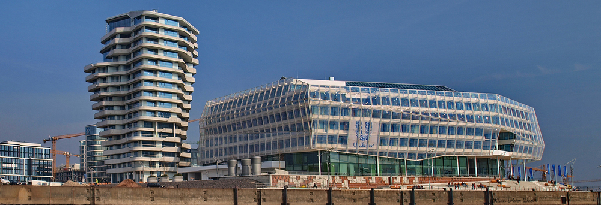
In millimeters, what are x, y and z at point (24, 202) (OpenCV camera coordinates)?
(-23948, 8697, 51500)

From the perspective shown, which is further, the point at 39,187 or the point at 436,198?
the point at 436,198

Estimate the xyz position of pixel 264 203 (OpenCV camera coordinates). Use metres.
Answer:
(-3.75, 10.45, 61.12)

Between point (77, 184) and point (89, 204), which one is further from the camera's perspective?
point (77, 184)

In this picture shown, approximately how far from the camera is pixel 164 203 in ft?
186

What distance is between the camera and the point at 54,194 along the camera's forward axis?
53.0m

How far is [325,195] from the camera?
2542 inches

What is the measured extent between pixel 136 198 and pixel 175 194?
3758mm

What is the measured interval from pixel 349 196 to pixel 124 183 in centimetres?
3091

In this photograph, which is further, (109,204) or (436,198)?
(436,198)

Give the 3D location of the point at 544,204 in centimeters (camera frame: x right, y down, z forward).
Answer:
(3282, 1372, 7981)

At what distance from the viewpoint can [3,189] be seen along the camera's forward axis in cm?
5088

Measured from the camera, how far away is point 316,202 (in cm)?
6366

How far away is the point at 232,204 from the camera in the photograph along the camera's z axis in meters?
59.7

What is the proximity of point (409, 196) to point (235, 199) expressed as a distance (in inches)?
851

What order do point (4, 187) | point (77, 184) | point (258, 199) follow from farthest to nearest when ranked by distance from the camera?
point (77, 184) → point (258, 199) → point (4, 187)

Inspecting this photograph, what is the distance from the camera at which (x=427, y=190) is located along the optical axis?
7062 cm

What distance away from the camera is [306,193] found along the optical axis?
2499 inches

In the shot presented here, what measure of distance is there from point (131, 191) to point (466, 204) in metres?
40.0

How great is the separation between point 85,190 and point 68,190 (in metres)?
1.44

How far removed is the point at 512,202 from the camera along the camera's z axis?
7625 centimetres

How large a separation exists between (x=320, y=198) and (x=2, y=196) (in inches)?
1210

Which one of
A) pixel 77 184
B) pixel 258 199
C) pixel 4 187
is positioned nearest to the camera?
pixel 4 187
